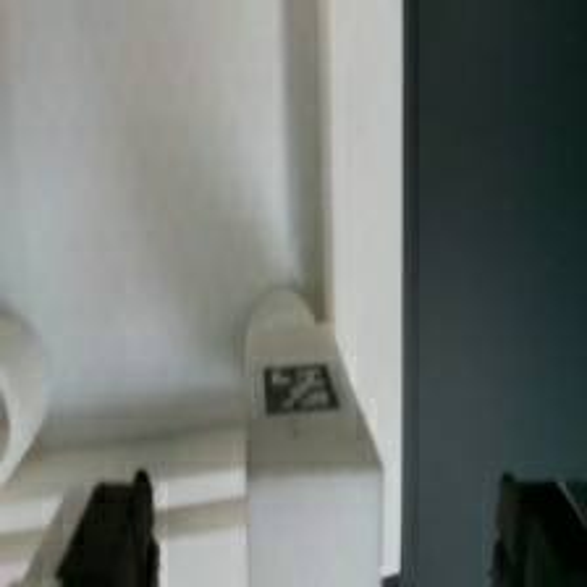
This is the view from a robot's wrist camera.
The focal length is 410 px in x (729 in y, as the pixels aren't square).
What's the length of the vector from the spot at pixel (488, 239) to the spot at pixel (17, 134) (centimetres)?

20.5 centimetres

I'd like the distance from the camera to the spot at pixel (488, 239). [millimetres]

197 millimetres

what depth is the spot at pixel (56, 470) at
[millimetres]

168 millimetres

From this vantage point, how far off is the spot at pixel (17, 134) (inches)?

6.4 inches

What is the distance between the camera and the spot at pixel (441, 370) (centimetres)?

20.1 centimetres

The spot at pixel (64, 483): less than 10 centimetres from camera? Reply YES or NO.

NO

